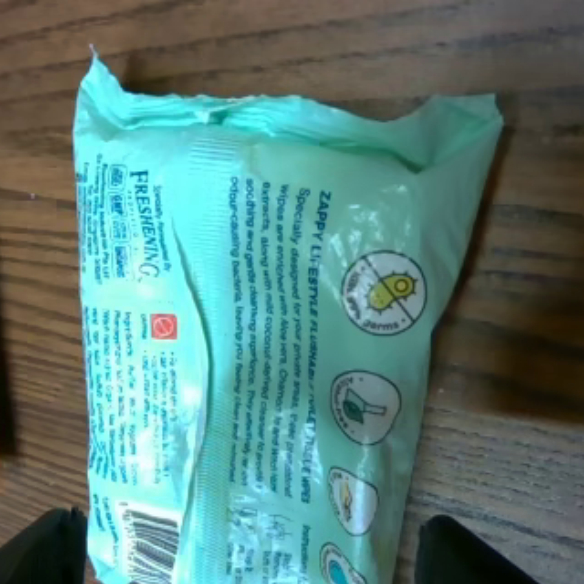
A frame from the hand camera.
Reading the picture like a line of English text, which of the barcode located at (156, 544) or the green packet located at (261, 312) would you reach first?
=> the barcode
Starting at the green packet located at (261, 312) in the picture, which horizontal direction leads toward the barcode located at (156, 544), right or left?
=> left
